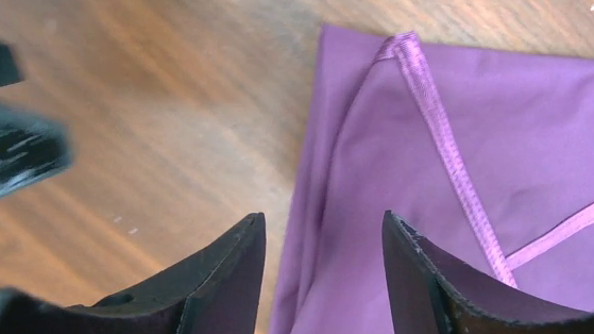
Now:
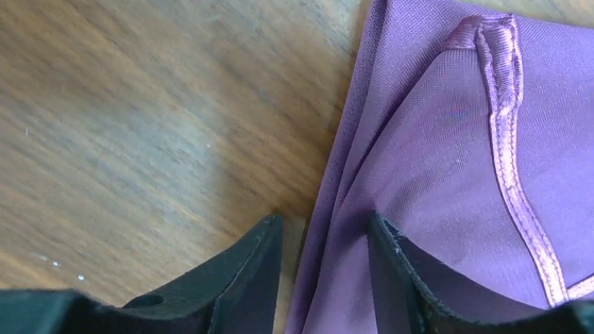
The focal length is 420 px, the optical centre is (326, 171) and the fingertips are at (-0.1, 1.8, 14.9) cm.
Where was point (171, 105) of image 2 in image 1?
[196, 107]
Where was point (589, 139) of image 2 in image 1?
[500, 132]
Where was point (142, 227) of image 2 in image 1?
[175, 193]
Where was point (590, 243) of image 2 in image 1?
[520, 218]
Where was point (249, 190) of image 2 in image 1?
[246, 169]
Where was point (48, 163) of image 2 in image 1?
[117, 146]
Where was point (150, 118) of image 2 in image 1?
[182, 115]
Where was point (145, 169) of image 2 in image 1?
[177, 153]
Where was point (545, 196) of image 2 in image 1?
[477, 179]
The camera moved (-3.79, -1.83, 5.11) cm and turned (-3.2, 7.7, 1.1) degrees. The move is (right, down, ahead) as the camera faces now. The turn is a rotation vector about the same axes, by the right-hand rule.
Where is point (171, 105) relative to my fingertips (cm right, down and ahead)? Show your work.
Same point in image 1: (196, 107)
Lens distortion: small
With the camera's turn undone = (196, 107) rotated by (3.2, -7.7, -1.1) degrees = (128, 82)
Shift in x = 128 − 171 = -43 px
Pixels from centre = 128 − 326 = -198 px
Depth = (focal length × move right − pixels from centre × move ahead) ÷ shift = (420 × (-3.79) − (-198) × 5.11) ÷ (-43) = (-1591.8 − (-1011.78)) ÷ (-43) = -580.02 ÷ (-43) = 13.5 cm
Right of the camera = (x − centre x) × depth ÷ focal length = (171 − 326) × 13.5 ÷ 420 = -5.0 cm
Down from the camera = (y − centre y) × depth ÷ focal length = (105 − 171) × 13.5 ÷ 420 = -2.1 cm
Offset = (right, down, depth) − fingertips = (-5.0, -2.1, 13.5) − (-0.1, 1.8, 14.9) = (-4.9, -3.9, -1.4) cm
If I closed now, would that point be between the fingertips? no
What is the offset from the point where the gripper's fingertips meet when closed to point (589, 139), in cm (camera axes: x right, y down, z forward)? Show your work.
Same point in image 1: (500, 132)
Lens distortion: small
With the camera's turn undone = (500, 132) rotated by (3.2, -7.7, -1.1) degrees = (437, 108)
Shift in x = 437 − 589 = -152 px
Pixels from centre = 437 − 326 = 111 px
Depth = (focal length × move right − pixels from centre × move ahead) ÷ shift = (420 × (-3.79) − 111 × 5.11) ÷ (-152) = (-1591.8 − 567.21) ÷ (-152) = -2159.01 ÷ (-152) = 14.2 cm
Right of the camera = (x − centre x) × depth ÷ focal length = (589 − 326) × 14.2 ÷ 420 = 8.9 cm
Down from the camera = (y − centre y) × depth ÷ focal length = (139 − 171) × 14.2 ÷ 420 = -1.1 cm
Offset = (right, down, depth) − fingertips = (8.9, -1.1, 14.2) − (-0.1, 1.8, 14.9) = (9.0, -2.9, -0.7) cm
If I closed now, would that point be between the fingertips? no
